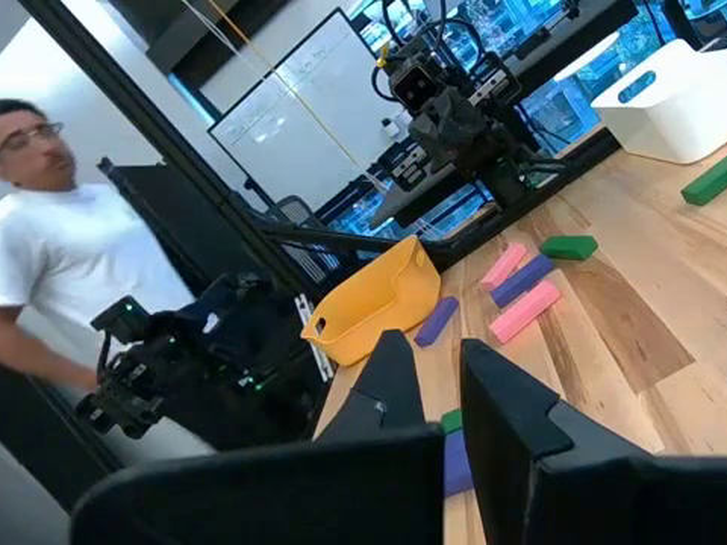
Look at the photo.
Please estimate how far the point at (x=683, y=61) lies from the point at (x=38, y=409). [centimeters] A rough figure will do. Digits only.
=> 335
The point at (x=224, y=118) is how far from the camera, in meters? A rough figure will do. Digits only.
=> 3.42
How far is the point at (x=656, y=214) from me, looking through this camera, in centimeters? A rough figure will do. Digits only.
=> 46
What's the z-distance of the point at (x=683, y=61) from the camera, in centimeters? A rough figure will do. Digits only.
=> 58
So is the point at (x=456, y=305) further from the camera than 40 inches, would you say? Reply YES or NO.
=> NO
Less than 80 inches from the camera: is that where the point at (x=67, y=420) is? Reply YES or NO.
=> NO
